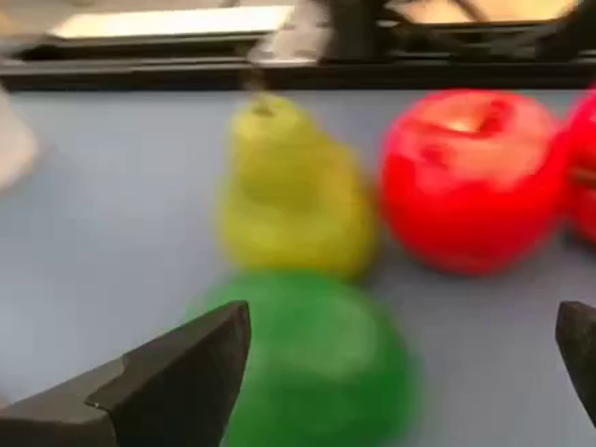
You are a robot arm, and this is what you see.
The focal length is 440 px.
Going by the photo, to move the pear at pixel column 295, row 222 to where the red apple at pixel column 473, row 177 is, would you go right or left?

right

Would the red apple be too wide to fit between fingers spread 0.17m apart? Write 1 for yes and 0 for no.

0

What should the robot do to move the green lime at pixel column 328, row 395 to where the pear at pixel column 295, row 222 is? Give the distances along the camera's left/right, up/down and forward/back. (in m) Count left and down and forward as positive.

0.016, -0.053, 0.045

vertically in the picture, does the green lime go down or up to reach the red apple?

up

